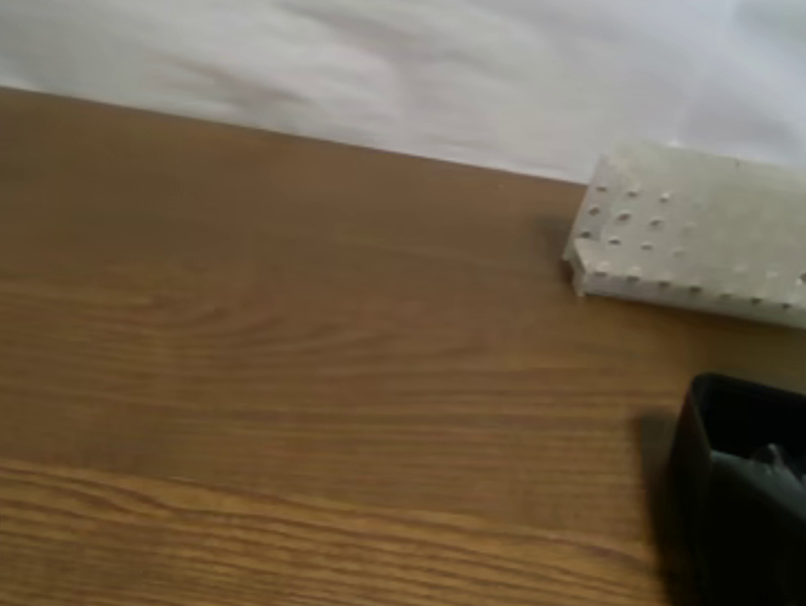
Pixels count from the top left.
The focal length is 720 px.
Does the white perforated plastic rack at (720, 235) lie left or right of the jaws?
right
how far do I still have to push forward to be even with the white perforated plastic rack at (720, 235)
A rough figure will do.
about 14 inches
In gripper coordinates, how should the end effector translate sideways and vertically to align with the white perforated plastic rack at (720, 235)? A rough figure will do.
right 9 inches and down 5 inches
